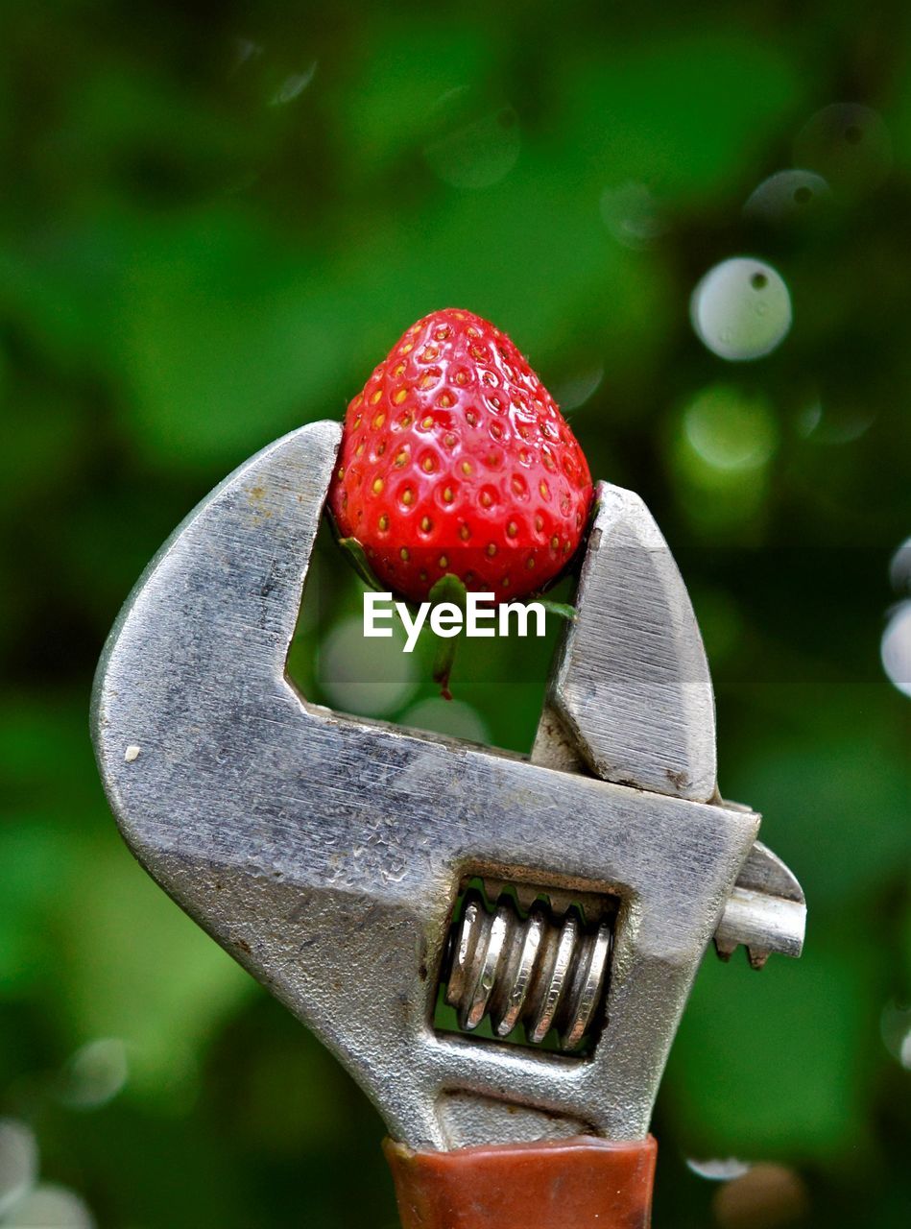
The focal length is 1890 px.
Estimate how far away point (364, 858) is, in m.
0.175
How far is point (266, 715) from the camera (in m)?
0.174
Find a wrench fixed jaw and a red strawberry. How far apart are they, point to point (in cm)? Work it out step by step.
Wrench fixed jaw: at (382, 836), depth: about 17.5 cm
Red strawberry: at (460, 466), depth: about 17.4 cm
Gap in the image plane: about 3.5 cm
Depth gap = 17.5 - 17.4 = 0.1 cm
Straight-line distance = sqrt(gap in the image plane^2 + depth gap^2) = sqrt(3.5^2 + 0.1^2) = 3.5 cm
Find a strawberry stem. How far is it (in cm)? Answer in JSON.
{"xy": [451, 641], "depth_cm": 18.1}
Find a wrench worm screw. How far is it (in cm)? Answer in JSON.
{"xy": [528, 970], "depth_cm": 17.7}
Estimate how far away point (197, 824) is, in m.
0.173
